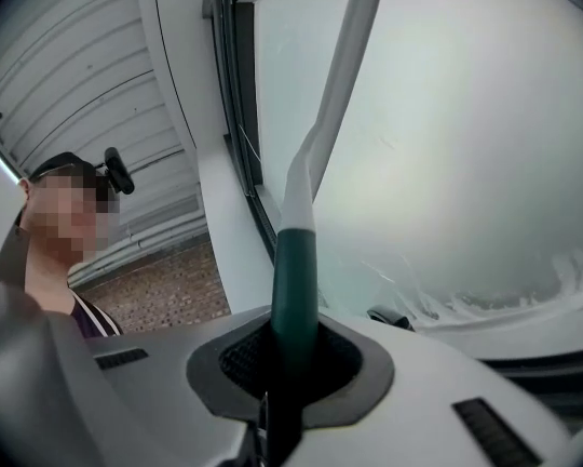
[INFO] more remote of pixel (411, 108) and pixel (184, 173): Pixel (184, 173).
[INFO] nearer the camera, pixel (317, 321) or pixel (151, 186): Pixel (317, 321).
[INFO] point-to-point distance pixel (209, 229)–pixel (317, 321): 85 cm.
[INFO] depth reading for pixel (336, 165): 26 cm.
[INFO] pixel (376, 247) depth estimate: 24 cm.
